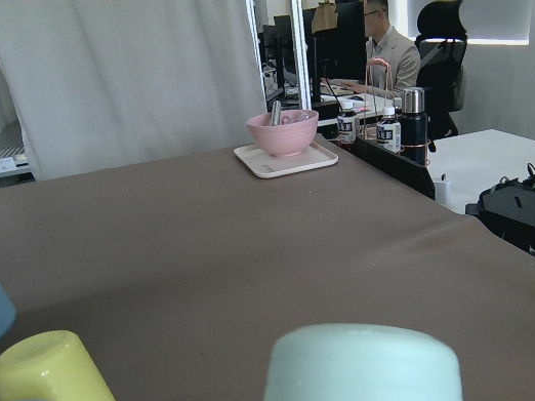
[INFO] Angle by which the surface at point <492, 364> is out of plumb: 90 deg
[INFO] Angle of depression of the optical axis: 20 deg
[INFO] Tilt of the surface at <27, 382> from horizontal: 63 deg
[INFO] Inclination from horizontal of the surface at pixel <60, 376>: 67 deg
